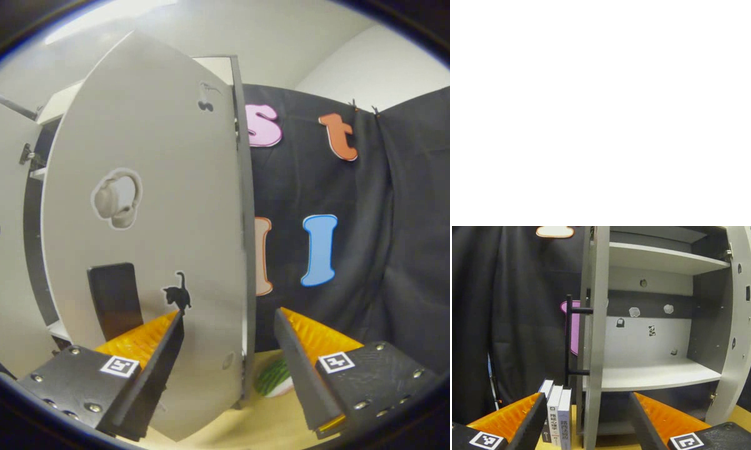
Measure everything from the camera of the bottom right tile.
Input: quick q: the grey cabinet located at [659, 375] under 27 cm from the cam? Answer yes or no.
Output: no
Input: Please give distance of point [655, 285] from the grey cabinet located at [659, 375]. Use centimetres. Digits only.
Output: 41.7
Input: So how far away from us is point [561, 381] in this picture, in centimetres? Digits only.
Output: 81.7
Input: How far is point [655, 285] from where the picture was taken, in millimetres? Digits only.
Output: 725
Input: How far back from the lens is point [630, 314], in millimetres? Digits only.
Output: 737
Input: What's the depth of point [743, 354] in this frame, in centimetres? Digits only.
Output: 43.9
